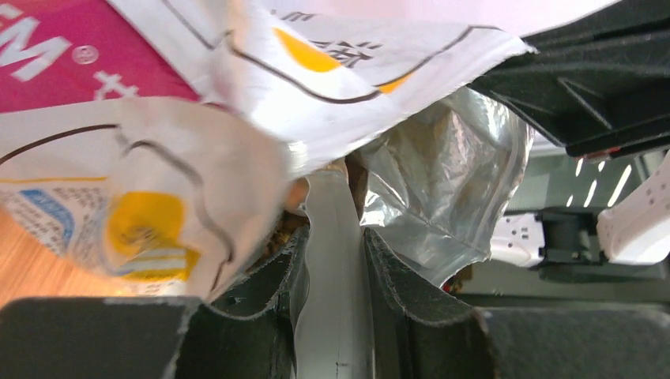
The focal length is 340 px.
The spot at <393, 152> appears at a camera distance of 26.8 cm.
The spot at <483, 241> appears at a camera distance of 22.5 cm.
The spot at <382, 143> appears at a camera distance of 27.2 cm.
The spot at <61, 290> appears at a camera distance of 23.9 cm.
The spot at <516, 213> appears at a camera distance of 47.3 cm.
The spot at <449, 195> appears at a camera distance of 23.6 cm.
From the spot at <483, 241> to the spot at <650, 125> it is 10.6 cm.
